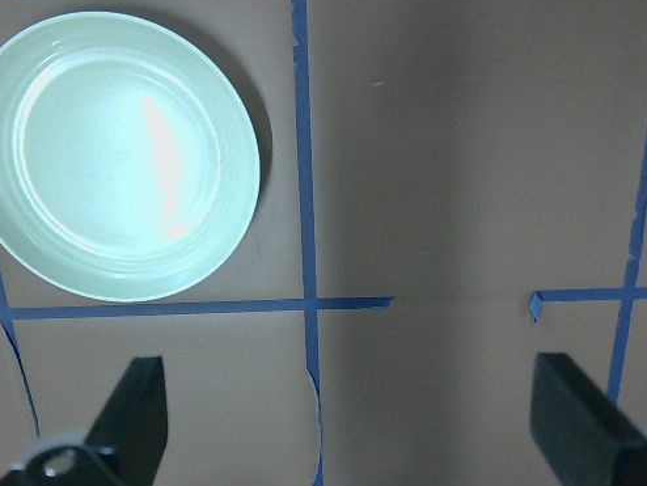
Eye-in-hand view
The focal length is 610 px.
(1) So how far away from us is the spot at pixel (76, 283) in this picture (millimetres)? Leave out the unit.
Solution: 439
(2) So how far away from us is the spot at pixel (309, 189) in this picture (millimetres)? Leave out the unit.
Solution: 436
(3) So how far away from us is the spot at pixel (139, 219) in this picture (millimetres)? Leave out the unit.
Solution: 436
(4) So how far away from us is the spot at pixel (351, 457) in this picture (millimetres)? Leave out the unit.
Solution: 530
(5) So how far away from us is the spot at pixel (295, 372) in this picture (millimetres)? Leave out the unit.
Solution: 496
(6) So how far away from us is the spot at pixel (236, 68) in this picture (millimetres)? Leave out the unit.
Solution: 402
